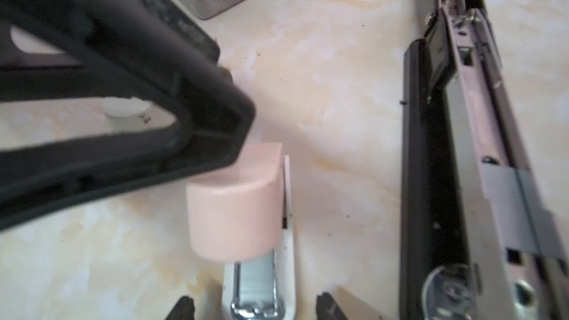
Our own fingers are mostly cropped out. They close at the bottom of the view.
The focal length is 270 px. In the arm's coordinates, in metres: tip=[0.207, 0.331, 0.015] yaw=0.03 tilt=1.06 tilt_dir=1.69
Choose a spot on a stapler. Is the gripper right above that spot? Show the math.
Stapler: pixel (491, 304)
Going straight down, the gripper lands at: (251, 310)
Offset right in the picture: about 0.066 m
Offset up in the picture: about -0.002 m
Picture right, in the arm's axes = (cos(yaw), sin(yaw)) = (cos(0.03), sin(0.03)) = (1.000, 0.030)
Picture up, in the arm's axes = (-sin(yaw), cos(yaw)) = (-0.030, 1.000)
Move = offset right * picture right + offset up * picture up = 0.066 * (1.000, 0.030) + (-0.002) * (-0.030, 1.000) = (0.066, 0.000) m
Goal = tip + move = (0.207, 0.331) + (0.066, 0.000) = (0.273, 0.331) m
Length of the move = sqrt(0.066^2 + 0.000^2) = 0.066 m
Lined up (within 0.02 m)? 0.066 >= 0.02, so no
